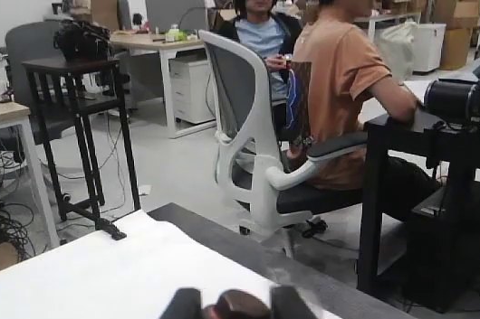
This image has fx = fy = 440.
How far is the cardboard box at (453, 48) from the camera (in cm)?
473.4
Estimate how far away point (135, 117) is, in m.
4.342
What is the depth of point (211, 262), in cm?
69.8
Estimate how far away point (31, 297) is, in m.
0.643
